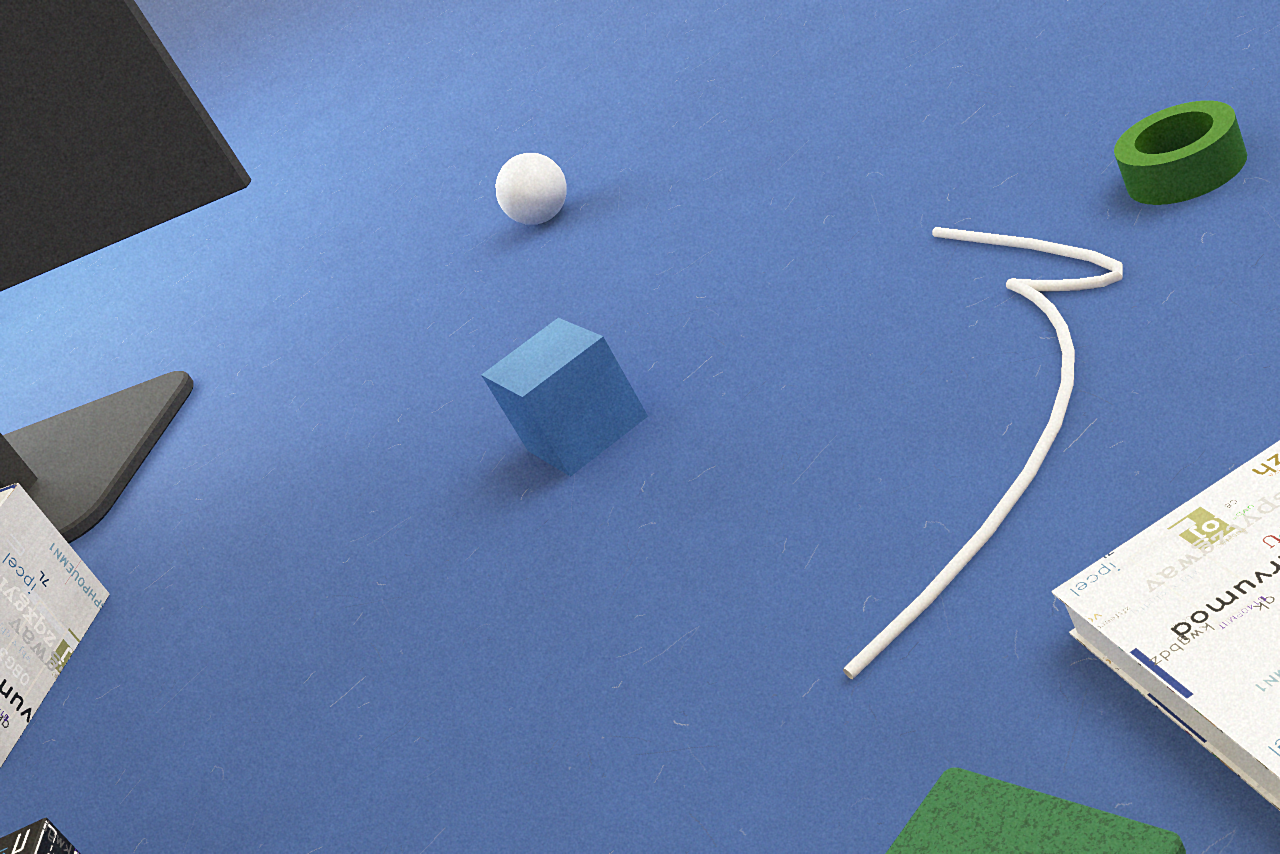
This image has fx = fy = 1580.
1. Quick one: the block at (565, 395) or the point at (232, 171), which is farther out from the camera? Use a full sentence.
Between the point at (232, 171) and the block at (565, 395), the object deeper in the scene is the point at (232, 171).
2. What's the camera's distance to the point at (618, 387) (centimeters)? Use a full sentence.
From the lens, the point at (618, 387) is about 69.1 cm away.
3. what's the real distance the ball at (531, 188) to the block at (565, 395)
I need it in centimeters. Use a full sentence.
The direct distance between the ball at (531, 188) and the block at (565, 395) works out to 28.3 cm.
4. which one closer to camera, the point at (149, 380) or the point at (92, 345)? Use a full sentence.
Of the point at (149, 380) and the point at (92, 345), the shallower in depth is the point at (149, 380).
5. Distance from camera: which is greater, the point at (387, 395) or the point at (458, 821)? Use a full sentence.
Looking at the point at (387, 395) and the point at (458, 821), the one further back is the point at (387, 395).
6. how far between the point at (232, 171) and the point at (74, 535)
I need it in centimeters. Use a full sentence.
Measured in 3D, the distance from the point at (232, 171) to the point at (74, 535) is 23.0 cm.
